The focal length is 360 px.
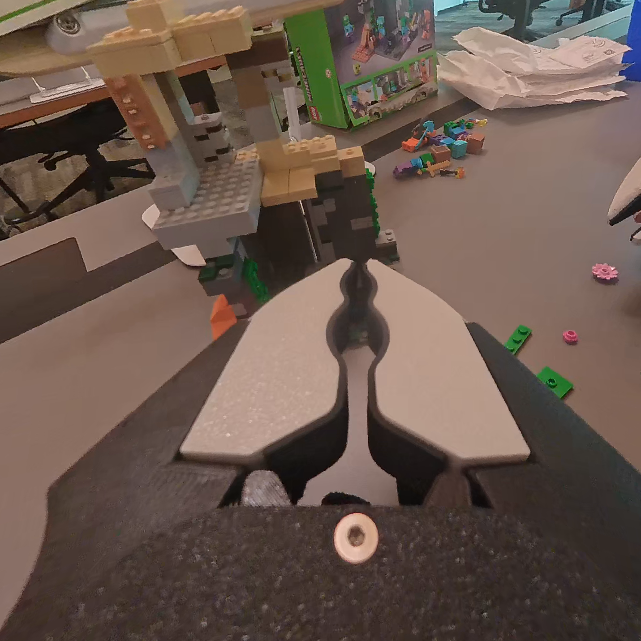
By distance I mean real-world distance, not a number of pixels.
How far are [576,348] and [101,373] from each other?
0.30 metres

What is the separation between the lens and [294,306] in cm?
10.1

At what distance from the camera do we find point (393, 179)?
0.37m

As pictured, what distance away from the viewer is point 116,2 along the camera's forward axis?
24.1cm

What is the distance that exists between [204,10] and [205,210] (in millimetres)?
190

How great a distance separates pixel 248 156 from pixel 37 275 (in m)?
0.27

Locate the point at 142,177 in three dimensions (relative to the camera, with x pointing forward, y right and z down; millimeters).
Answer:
(2114, -981, -828)

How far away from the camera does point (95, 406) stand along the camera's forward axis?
247 millimetres

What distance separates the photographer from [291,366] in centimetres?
8.3

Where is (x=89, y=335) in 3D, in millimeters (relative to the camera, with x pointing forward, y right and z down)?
(294, -168, 8)

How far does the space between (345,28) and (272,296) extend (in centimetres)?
37.2

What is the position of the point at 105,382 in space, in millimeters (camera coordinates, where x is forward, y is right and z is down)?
(259, -137, 38)

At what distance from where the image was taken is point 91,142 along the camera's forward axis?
6.319ft

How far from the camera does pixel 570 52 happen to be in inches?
16.91

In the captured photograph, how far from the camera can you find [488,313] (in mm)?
223

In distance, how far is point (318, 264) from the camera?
28.3 cm

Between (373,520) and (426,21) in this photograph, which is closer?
(373,520)

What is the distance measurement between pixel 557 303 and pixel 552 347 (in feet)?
0.12

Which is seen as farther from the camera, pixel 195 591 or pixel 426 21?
pixel 426 21

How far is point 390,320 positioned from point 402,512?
0.164 feet
